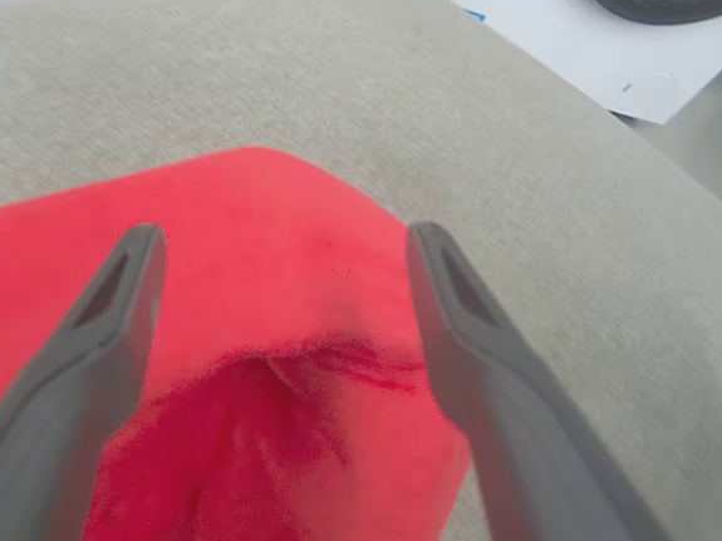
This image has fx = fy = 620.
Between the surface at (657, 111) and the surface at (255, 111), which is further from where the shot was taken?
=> the surface at (657, 111)
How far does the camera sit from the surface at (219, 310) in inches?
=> about 5.5 inches
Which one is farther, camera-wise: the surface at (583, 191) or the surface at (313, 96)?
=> the surface at (583, 191)
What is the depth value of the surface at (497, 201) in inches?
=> about 13.8 inches
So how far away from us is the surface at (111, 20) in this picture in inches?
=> about 13.0 inches
